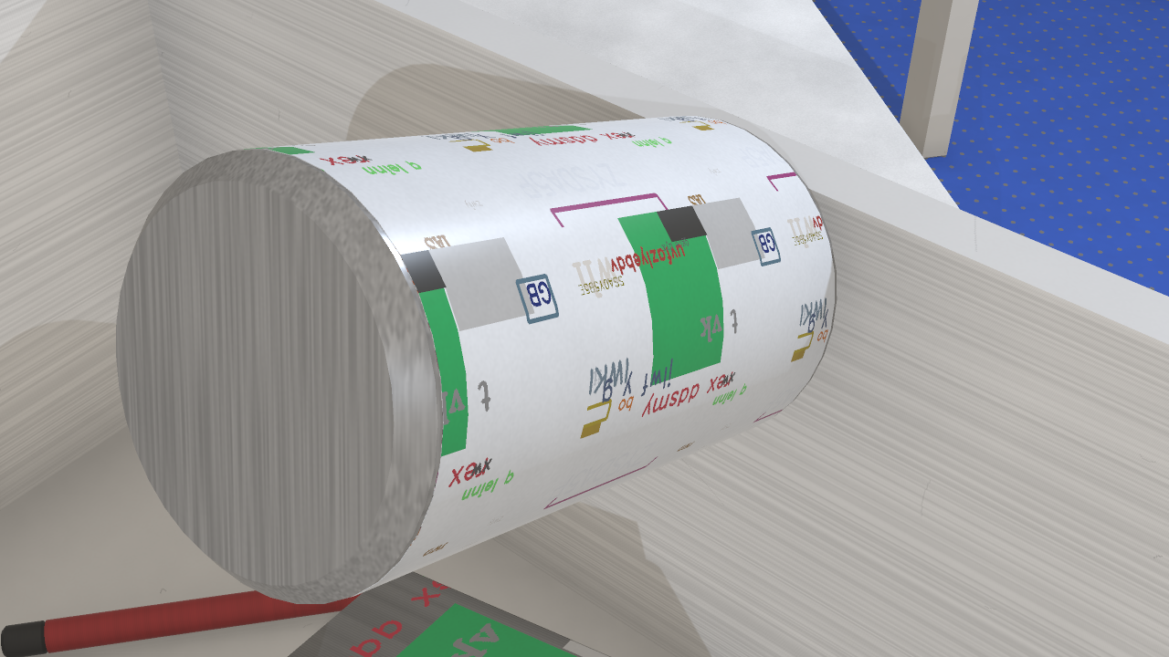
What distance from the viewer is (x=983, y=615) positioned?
0.316m

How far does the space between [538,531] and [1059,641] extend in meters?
0.158

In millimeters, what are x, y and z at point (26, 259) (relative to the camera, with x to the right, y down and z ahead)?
(-156, -19, 409)

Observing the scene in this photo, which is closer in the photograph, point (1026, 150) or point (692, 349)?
point (692, 349)

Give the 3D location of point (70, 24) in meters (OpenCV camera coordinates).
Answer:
(-0.136, -0.081, 0.387)

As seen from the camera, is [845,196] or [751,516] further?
[751,516]

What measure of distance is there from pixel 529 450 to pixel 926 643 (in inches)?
6.30

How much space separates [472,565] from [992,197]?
5.726ft

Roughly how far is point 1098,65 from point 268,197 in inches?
91.83

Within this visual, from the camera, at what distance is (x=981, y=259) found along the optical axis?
0.268m

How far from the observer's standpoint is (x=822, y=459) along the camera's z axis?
12.71 inches

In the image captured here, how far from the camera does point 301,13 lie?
361mm

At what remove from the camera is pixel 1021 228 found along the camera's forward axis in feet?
6.529

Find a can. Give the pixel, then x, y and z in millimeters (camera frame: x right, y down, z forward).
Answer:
(457, 334), at (-17, 1, 193)

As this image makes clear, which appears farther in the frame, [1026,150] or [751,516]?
[1026,150]

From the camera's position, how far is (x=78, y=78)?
0.397m

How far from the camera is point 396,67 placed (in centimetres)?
34.8

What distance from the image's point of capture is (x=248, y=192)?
7.81 inches
